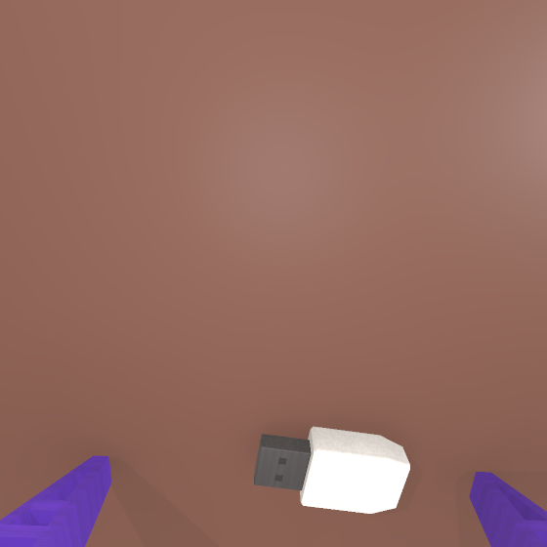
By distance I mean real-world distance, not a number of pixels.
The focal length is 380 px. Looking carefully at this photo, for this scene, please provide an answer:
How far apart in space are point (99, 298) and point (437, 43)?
8.3 cm

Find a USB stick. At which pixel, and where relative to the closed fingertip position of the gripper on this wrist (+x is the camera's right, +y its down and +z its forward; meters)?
(335, 469), offset (0.010, -0.006, -0.008)

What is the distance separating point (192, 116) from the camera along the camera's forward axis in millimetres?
70

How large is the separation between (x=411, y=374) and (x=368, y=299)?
0.023m

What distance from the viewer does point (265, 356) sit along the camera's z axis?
0.287 ft

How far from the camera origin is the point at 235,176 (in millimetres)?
74

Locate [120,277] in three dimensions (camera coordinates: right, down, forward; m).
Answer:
(-0.033, 0.001, 0.081)

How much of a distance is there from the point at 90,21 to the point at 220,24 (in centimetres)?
2.2

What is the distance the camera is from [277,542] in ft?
0.354

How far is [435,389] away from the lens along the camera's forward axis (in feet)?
0.297

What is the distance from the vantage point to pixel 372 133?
2.81 inches

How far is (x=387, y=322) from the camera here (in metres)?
0.085

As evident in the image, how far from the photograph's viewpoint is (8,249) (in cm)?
7.9

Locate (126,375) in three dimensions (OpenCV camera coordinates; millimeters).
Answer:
(-35, 24, 89)
